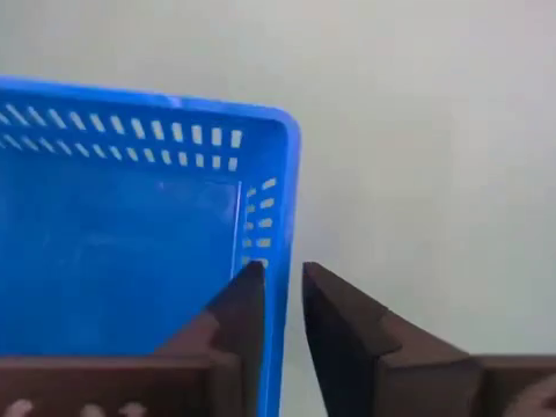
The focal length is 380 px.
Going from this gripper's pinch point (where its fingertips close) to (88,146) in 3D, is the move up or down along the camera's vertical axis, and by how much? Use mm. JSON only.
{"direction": "up", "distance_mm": 44}

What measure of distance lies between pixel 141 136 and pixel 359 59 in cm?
12.3

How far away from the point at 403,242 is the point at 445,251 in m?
0.022

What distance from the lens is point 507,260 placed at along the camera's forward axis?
198 millimetres

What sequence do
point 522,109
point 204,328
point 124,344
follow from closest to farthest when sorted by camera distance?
point 204,328
point 124,344
point 522,109

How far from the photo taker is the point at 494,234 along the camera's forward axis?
19.8 cm

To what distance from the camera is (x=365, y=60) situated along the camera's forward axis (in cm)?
19.7

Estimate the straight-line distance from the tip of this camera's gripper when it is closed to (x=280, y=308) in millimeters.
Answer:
12

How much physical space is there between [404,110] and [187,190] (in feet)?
0.387

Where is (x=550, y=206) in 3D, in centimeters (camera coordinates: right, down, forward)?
(14.1, -0.1, 20.4)

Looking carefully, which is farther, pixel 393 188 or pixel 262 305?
pixel 393 188

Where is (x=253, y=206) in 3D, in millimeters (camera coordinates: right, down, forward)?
(-10, -1, 151)

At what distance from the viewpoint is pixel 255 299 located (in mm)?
80

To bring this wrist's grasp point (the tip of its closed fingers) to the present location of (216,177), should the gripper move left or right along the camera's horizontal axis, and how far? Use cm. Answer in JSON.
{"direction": "left", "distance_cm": 2.9}

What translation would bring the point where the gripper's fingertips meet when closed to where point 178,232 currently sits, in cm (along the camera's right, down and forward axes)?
(-4.5, -1.0, 5.2)

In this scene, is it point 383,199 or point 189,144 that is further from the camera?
point 383,199

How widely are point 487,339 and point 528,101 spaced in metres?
0.127

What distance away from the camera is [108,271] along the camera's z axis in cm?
15.6

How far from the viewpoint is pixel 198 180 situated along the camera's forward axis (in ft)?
0.538

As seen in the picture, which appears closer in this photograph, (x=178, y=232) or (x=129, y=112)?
(x=129, y=112)

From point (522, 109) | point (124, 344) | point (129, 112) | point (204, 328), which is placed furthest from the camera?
point (522, 109)

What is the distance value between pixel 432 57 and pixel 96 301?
204 mm

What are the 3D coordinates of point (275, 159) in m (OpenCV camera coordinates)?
(-0.001, -0.016, 0.121)

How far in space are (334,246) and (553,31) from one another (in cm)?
17.0

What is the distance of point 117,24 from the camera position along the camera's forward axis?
179mm

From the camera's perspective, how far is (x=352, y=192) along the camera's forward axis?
189 millimetres

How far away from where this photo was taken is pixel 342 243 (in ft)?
0.609
